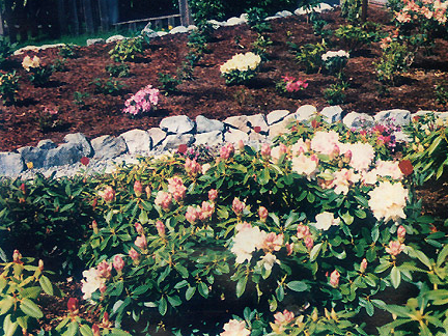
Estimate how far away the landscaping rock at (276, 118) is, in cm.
721.1
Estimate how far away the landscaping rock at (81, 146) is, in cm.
686.1
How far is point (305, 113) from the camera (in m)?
7.164
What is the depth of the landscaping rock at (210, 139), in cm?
697.3
